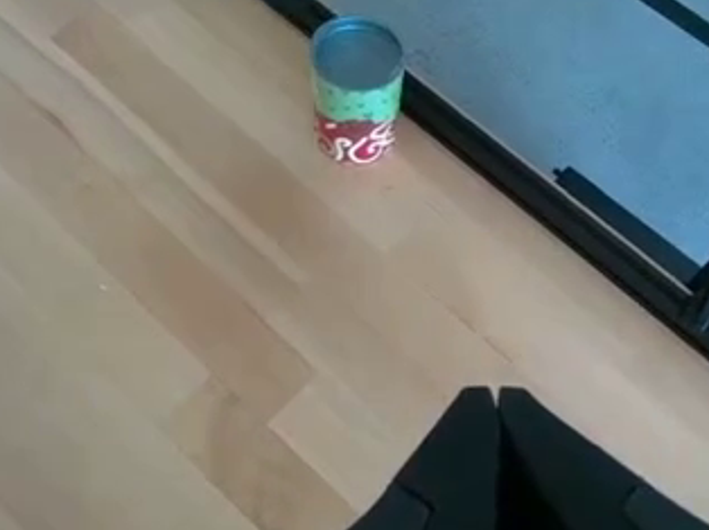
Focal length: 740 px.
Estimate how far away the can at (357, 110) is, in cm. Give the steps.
Real size ≈ 10.0 cm
Opposite edges: (357, 19), (357, 163)
Size in pixels = 163 - 19 = 144 px
Depth = focal length · real size / size in pixels = 740 · 10.0 / 144 = 51.4 cm
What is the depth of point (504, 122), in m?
1.598
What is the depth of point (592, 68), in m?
1.691
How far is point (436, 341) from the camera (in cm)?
50.0
